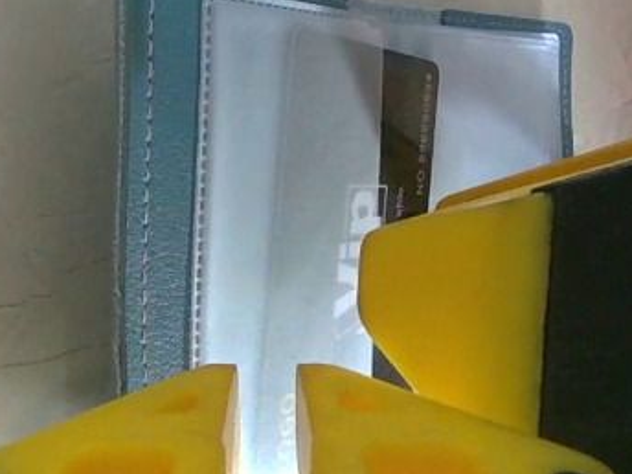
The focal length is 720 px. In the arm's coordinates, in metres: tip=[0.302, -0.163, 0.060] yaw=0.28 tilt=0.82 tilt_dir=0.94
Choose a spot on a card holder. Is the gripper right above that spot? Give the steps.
Card holder: pixel (302, 114)
Going straight down, the gripper lands at: (108, 337)
Offset right in the image: about 0.027 m
Offset up in the image: about 0.038 m
Image right, in the arm's axes = (cos(yaw), sin(yaw)) = (cos(0.28), sin(0.28)) = (0.961, 0.276)
Image up, in the arm's axes = (-sin(yaw), cos(yaw)) = (-0.276, 0.961)
Move = offset right * image right + offset up * image up = 0.027 * (0.961, 0.276) + 0.038 * (-0.276, 0.961) = (0.015, 0.044) m
Goal = tip + move = (0.302, -0.163) + (0.015, 0.044) = (0.317, -0.119) m
Distance to move = sqrt(0.015^2 + 0.044^2) = 0.046 m
Lined up (within 0.02 m)? 0.046 >= 0.02, so no
